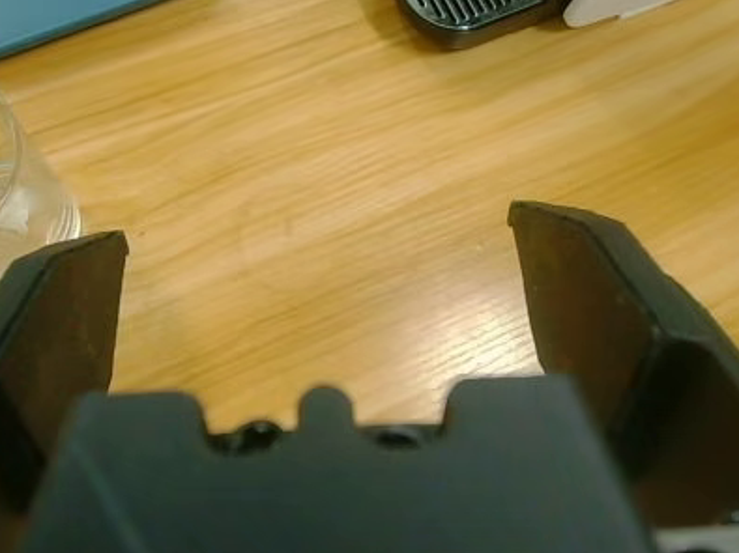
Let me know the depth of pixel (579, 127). around 13.3 inches
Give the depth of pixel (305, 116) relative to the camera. around 12.0 inches
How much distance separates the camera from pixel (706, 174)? around 13.8 inches
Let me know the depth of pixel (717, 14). around 15.0 inches
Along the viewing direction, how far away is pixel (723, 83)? around 14.5 inches
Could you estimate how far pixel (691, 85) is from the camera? around 14.3 inches
